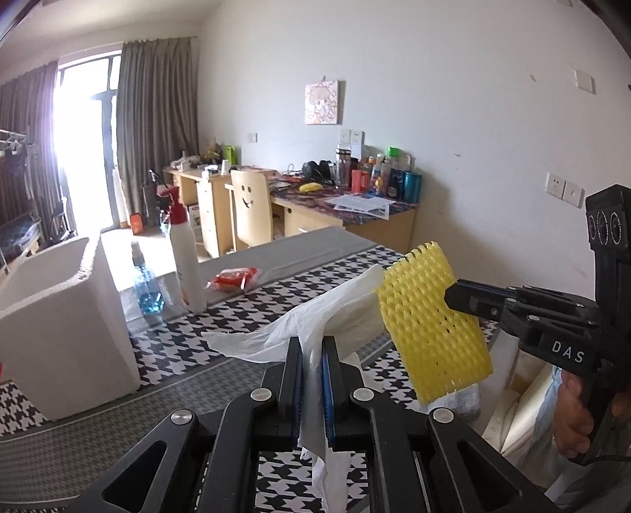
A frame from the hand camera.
Prompt: I need the depth offset of the point at (213, 221) relative to the point at (359, 80), please.
Response: About 62.4 centimeters.

Prompt: From this vantage point, how far off is the point at (422, 306)?
Response: Approximately 17.7 centimeters.

Prompt: In the actual world, the point at (213, 221) is how far from the point at (458, 182)?
Response: Around 165.9 centimeters.

Prompt: How much is the distance from the point at (315, 321) to the point at (384, 221)?
Response: It comes to 92.1 centimeters.

Prompt: what is distance between the point at (359, 80) and the point at (422, 306)
Response: Around 152.0 centimeters.

Prompt: Do you think the point at (384, 221) or the point at (190, 125) is closer to the camera?
Response: The point at (384, 221) is closer to the camera.

